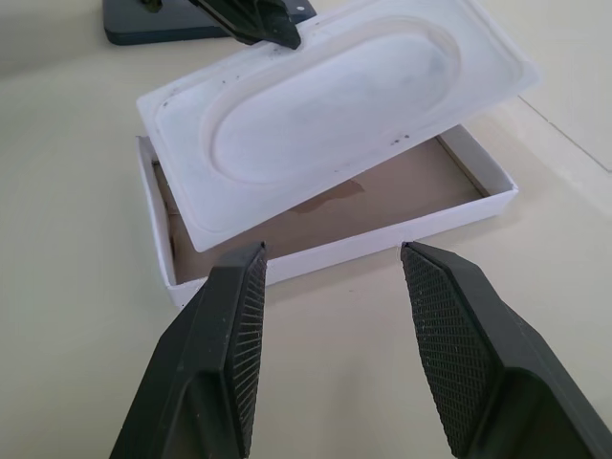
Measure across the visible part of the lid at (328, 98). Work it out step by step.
Actual size ≈ 16.8 cm
Endpoints: (166, 177), (491, 20)
Size in pixels = √((491 − 166)² + (177 − 20)²) = 361 px
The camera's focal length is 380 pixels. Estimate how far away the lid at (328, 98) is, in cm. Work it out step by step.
Depth = focal length × actual size ÷ size in pixels = 380 × 16.8 ÷ 361 = 17.7 cm
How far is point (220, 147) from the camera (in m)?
0.178
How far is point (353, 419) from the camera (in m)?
0.107
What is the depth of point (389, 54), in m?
0.185
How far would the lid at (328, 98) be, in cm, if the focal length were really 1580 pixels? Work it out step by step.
Depth = focal length × actual size ÷ size in pixels = 1580 × 16.8 ÷ 361 = 73.5 cm
